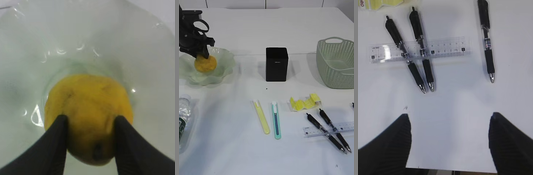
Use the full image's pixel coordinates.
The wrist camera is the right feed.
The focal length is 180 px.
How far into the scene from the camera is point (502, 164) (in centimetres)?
9.6

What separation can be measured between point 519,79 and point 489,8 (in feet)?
0.42

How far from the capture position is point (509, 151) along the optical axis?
8.6 cm

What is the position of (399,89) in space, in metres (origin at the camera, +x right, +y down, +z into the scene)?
(-0.077, 0.003, 0.308)

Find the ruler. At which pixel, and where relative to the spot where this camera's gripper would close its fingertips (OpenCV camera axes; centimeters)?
(442, 48), offset (-0.7, -8.6, 17.1)

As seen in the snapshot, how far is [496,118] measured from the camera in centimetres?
10.5

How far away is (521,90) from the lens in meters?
0.29

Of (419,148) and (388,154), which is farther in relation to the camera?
(419,148)

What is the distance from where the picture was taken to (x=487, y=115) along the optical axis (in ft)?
0.96

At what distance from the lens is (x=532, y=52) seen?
0.936 ft

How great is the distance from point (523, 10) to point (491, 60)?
99 mm

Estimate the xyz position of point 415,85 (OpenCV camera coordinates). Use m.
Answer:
(-0.051, -0.003, 0.305)

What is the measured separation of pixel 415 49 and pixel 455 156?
0.19m

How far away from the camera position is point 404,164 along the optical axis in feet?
0.35

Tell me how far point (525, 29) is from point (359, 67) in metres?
0.29

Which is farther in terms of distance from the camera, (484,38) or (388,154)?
(484,38)

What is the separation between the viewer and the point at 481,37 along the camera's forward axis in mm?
294

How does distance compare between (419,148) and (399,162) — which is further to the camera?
(419,148)
